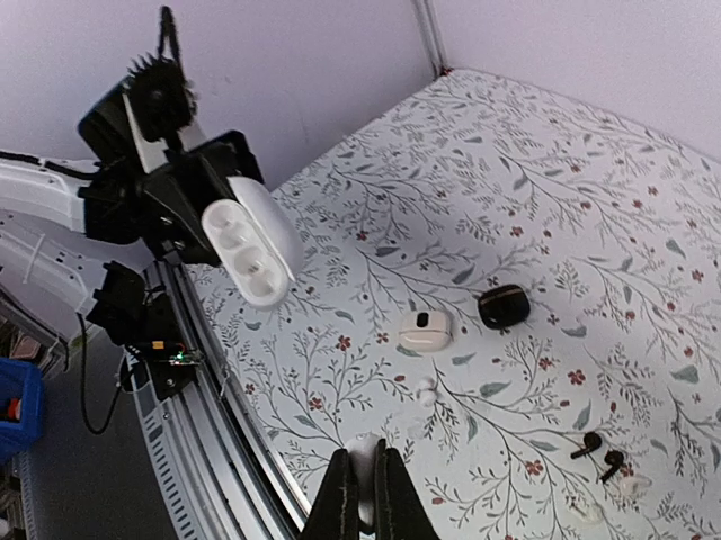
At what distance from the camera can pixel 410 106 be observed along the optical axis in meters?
0.708

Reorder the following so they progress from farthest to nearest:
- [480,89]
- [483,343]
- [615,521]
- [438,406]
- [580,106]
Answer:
1. [480,89]
2. [580,106]
3. [483,343]
4. [438,406]
5. [615,521]

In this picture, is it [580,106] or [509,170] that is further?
[580,106]

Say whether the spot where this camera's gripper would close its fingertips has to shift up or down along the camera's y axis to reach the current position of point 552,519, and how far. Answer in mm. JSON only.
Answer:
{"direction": "down", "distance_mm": 162}

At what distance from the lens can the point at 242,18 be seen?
53.6 centimetres

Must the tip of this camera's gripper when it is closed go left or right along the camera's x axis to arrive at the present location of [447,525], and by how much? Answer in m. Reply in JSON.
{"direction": "right", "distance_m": 0.074}

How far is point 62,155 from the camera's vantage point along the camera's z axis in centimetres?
47.6

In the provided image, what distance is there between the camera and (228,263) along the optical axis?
0.183 m

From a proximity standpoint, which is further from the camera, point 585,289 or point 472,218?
point 472,218

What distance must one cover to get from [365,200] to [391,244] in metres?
0.105

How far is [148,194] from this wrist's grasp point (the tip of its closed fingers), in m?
0.211

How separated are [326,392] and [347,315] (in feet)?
0.318

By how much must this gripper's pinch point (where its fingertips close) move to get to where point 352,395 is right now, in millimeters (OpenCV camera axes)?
(-12, 82, 297)

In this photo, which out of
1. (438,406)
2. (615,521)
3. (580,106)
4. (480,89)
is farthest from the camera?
(480,89)

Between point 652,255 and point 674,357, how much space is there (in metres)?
0.128

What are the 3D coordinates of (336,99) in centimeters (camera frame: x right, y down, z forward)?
(-5.2, -34.0, 72.6)

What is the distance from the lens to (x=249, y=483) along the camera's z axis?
358mm

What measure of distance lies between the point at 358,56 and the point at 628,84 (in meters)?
0.509

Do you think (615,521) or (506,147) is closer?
(615,521)

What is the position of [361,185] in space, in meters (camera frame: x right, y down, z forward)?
(-0.002, -0.131, 0.599)

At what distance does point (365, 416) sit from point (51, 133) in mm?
622

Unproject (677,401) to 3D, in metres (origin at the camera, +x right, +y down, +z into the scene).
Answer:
(0.299, 0.126, 0.263)

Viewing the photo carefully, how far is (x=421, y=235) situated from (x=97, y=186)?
1.260 ft

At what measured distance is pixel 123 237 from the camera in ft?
1.062

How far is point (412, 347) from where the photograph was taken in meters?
0.391

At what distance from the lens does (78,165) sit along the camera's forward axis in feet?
0.996

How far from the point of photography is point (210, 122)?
60.7 centimetres
